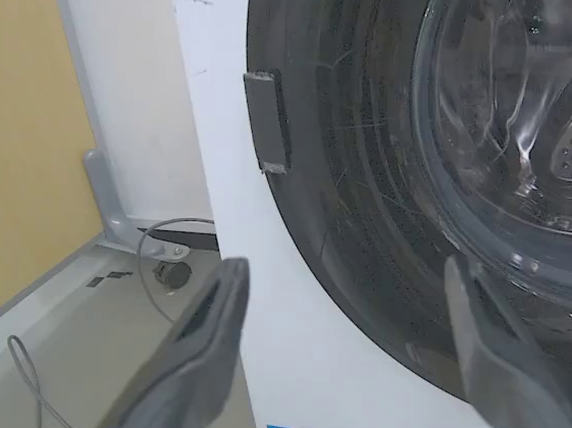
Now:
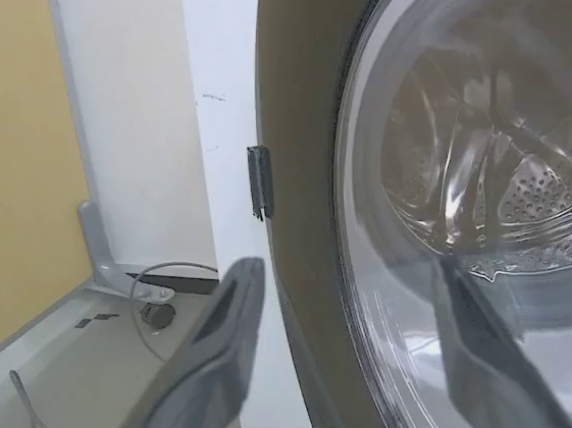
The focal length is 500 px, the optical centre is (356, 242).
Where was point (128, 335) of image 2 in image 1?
[138, 297]
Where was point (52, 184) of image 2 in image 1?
[50, 132]
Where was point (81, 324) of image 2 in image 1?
[92, 283]
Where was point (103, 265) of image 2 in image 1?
[113, 220]
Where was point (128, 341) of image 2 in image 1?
[139, 303]
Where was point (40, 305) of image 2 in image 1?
[44, 264]
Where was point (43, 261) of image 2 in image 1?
[45, 216]
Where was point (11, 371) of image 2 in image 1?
[12, 336]
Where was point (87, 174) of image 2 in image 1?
[89, 121]
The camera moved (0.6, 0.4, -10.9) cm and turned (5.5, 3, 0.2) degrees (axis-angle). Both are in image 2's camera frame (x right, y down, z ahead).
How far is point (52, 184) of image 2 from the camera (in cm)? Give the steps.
Same point in image 1: (50, 132)
Lens distortion: small
Corrected for the turn = (50, 132) rotated by (-5.5, -3, -0.2) degrees = (18, 180)
Shift in x = 18 - 52 = -34 px
Pixels from centre = 18 - 356 = -338 px
Depth = (focal length * move right - pixels from centre * move ahead) / shift = (500 * 0.6 - (-338) * (-10.9)) / (-34) = (300 - 3684.2) / (-34) = -3384.2 / (-34) = 99.5 cm
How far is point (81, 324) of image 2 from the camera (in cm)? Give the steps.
Same point in image 1: (92, 283)
Lens distortion: small
Corrected for the turn = (92, 283) rotated by (-5.5, -3, -0.2) degrees = (54, 335)
Shift in x = 54 - 81 = -27 px
Pixels from centre = 54 - 356 = -302 px
Depth = (focal length * move right - pixels from centre * move ahead) / shift = (500 * 0.6 - (-302) * (-10.9)) / (-27) = (300 - 3291.8) / (-27) = -2991.8 / (-27) = 110.8 cm
